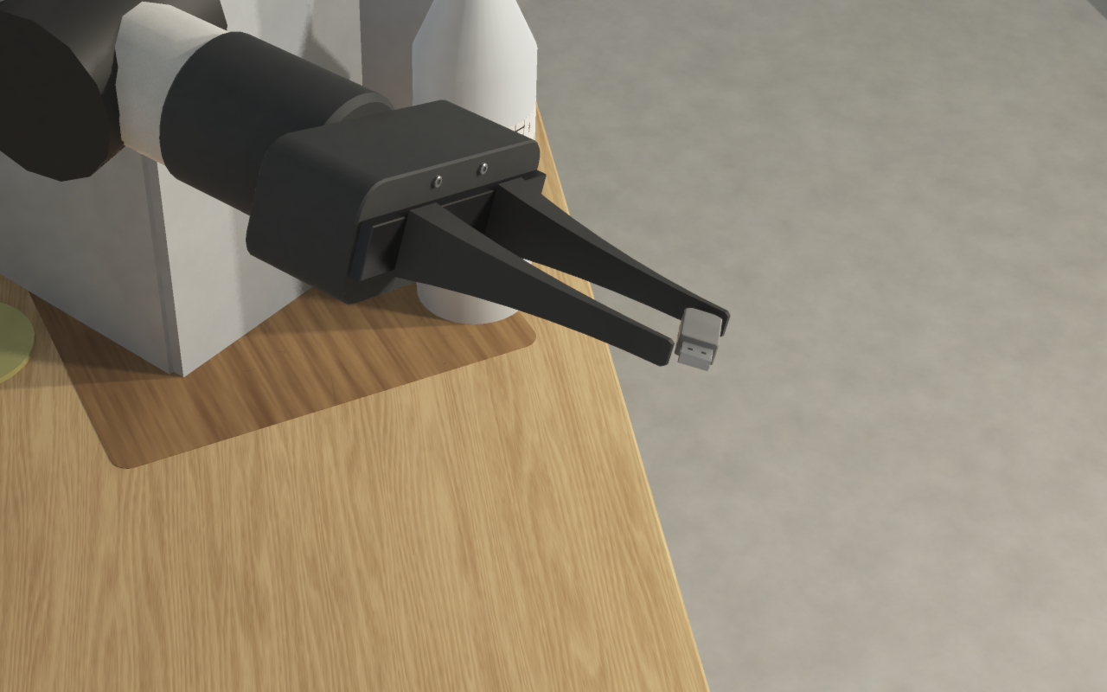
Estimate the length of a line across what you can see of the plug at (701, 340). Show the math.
Real size ≈ 1.6 cm
Endpoints: (678, 333), (718, 345)
Size in the image = √((718 - 678)² + (345 - 333)²) = 42 px
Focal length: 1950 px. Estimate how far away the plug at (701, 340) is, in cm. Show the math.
Distance = focal length × real size / size in the image = 1950 × 1.6 / 42 = 74.3 cm
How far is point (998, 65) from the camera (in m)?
3.209
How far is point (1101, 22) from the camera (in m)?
3.323
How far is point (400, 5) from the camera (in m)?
1.379
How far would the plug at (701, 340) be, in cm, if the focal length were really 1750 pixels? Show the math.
Distance = focal length × real size / size in the image = 1750 × 1.6 / 42 = 66.7 cm
